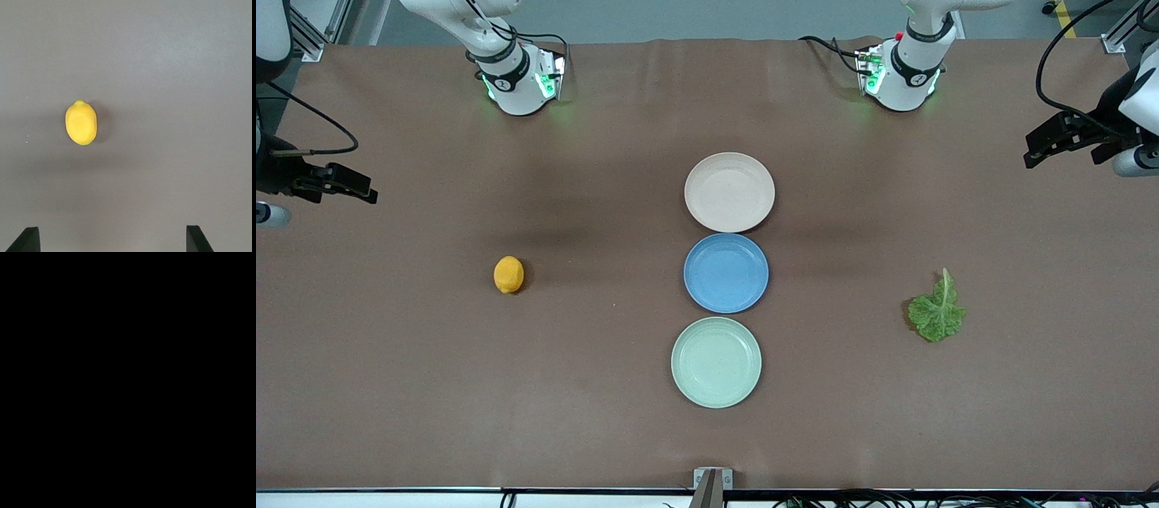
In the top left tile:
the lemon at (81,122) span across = 6.2cm
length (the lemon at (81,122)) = 9.1cm
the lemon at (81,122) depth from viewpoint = 48.0cm
